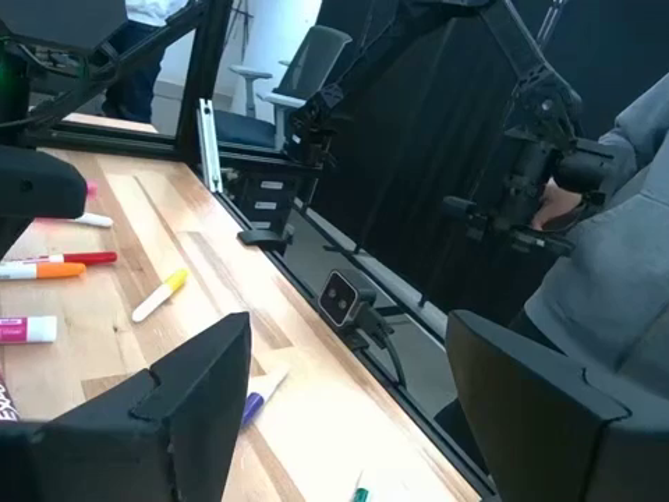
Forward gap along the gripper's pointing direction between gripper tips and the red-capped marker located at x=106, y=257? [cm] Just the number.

30.0

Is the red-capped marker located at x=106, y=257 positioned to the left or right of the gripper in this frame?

left

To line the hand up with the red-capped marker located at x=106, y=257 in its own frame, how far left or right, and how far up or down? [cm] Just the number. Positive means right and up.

-20.5, -9.1

